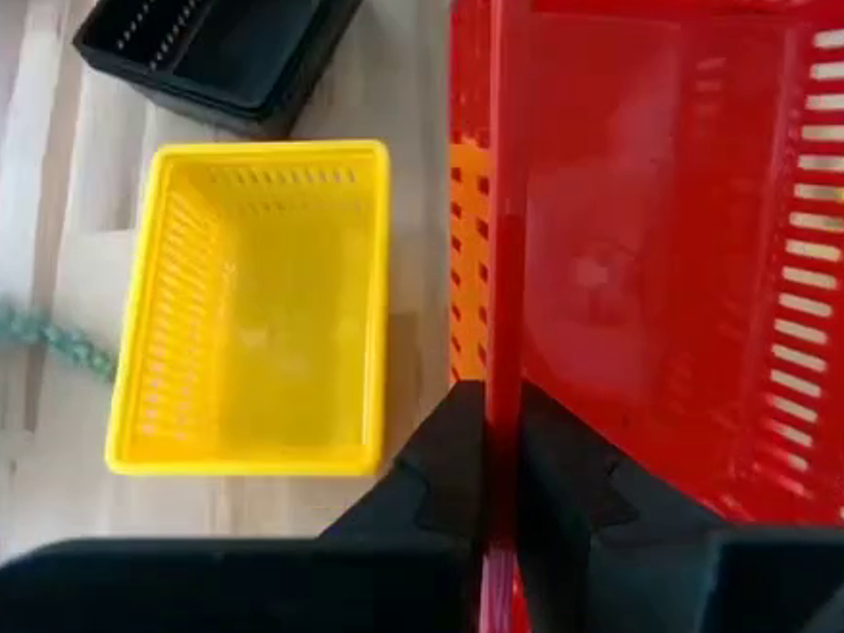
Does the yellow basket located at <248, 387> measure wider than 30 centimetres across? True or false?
false
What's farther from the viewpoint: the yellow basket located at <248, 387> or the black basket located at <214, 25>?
The black basket, by depth.
